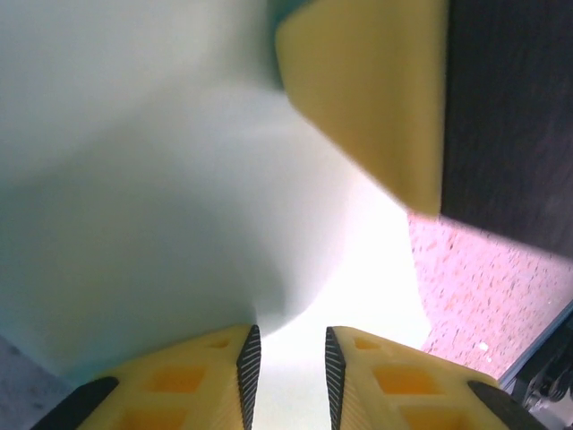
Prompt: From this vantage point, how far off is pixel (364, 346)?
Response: It's 7.7cm away.

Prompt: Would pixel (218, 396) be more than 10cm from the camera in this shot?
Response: no

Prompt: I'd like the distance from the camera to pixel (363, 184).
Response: Around 9.6cm.

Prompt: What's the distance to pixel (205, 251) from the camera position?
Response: Somewhere near 7.5cm.

